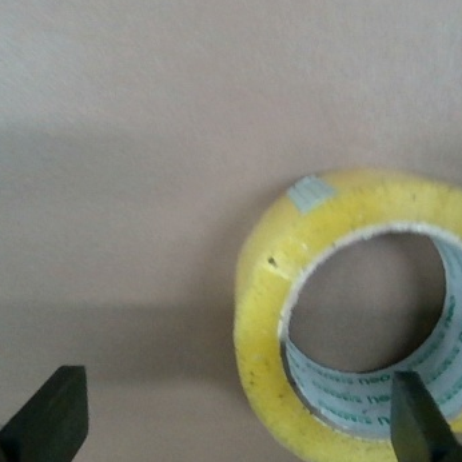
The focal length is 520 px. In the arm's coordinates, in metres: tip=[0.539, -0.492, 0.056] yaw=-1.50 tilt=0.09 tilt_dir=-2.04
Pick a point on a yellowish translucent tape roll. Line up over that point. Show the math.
Yellowish translucent tape roll: pixel (391, 317)
Where the gripper would land: (239, 386)
Gap right in the image ≈ 0.067 m
Gap up in the image ≈ 0.003 m
Image right, in the arm's axes = (cos(yaw), sin(yaw)) = (cos(-1.50), sin(-1.50)) = (0.071, -0.997)
Image up, in the arm's axes = (-sin(yaw), cos(yaw)) = (0.997, 0.071)
Move = gap right × image right + gap up × image up = 0.067 × (0.071, -0.997) + 0.003 × (0.997, 0.071) = (0.008, -0.067) m
New position = tip + move = (0.539, -0.492) + (0.008, -0.067) = (0.547, -0.559) m
Length of the move = √(0.008² + (-0.067)²) = 0.067 m
Lined up before moving (within 0.02 m)? 0.067 ≥ 0.02, so no
